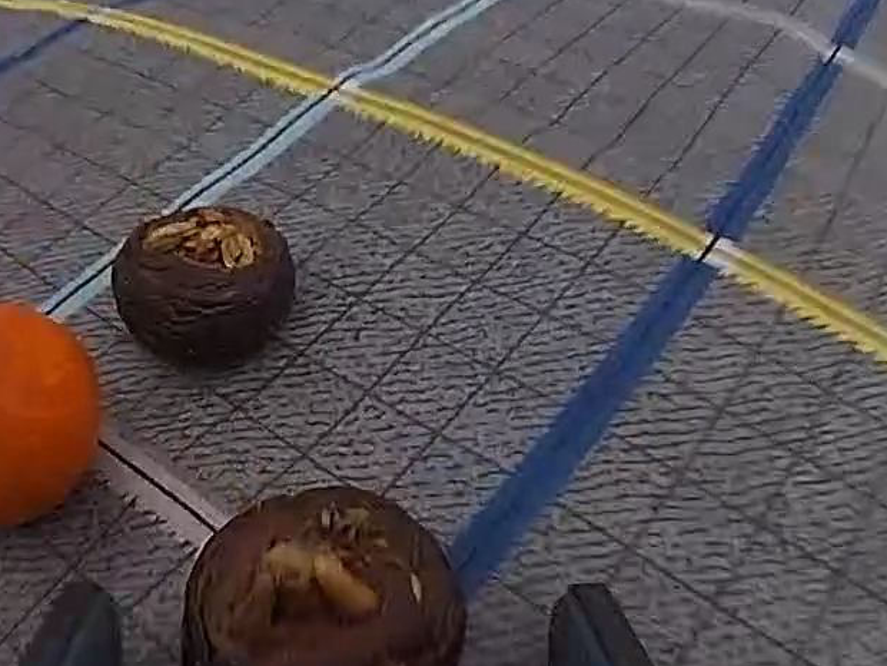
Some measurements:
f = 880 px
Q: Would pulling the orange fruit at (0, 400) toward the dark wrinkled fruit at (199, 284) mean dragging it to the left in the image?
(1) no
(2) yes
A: 1
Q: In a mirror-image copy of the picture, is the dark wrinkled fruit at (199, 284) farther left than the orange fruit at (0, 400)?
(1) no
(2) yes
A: 2
